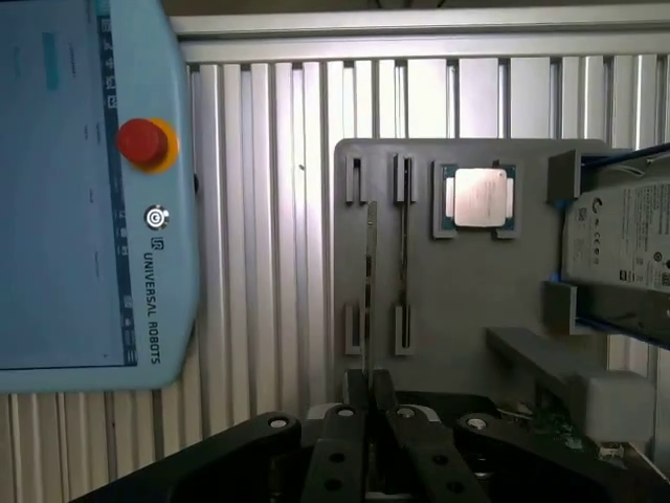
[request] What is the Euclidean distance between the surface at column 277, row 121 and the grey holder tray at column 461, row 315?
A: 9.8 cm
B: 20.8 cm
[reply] B: 20.8 cm
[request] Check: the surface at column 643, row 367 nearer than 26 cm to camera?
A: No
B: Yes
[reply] A: No
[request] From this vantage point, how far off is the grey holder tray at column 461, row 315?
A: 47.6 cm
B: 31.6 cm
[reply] B: 31.6 cm
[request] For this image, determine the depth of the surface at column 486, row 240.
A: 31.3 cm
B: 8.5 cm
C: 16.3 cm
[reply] A: 31.3 cm
